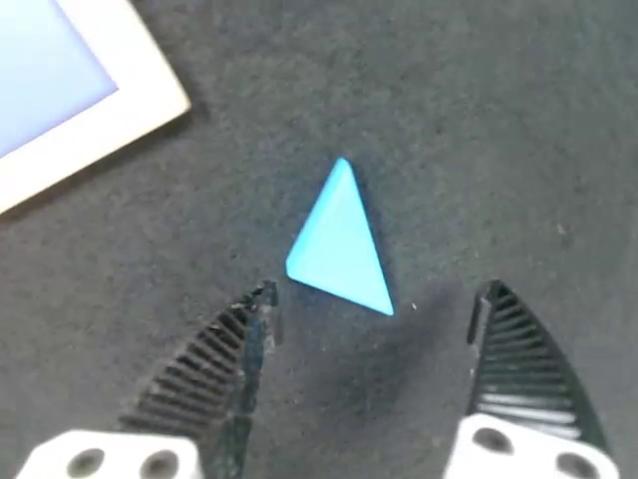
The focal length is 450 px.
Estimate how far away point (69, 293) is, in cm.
13.4
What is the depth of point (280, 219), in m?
0.129
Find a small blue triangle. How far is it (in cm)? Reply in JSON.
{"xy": [333, 258], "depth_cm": 12.7}
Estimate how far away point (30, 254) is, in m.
0.127
